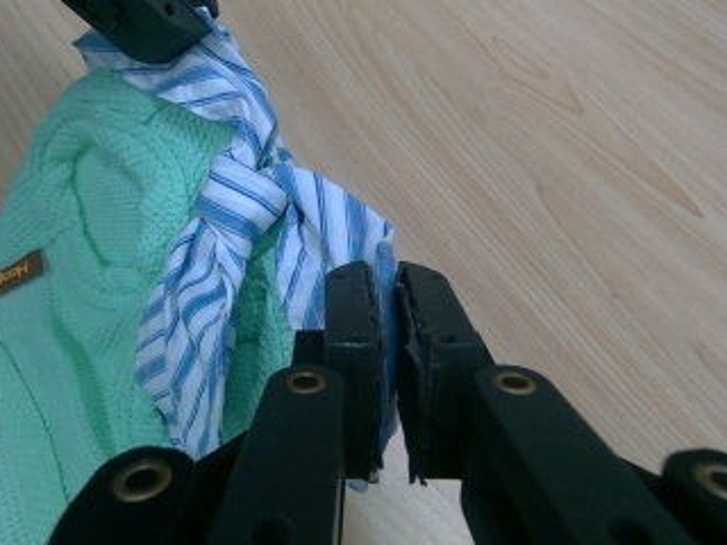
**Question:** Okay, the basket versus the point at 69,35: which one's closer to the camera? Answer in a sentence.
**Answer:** I don't see any basket in this image.

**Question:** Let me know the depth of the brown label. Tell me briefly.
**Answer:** Approximately 18.3 cm.

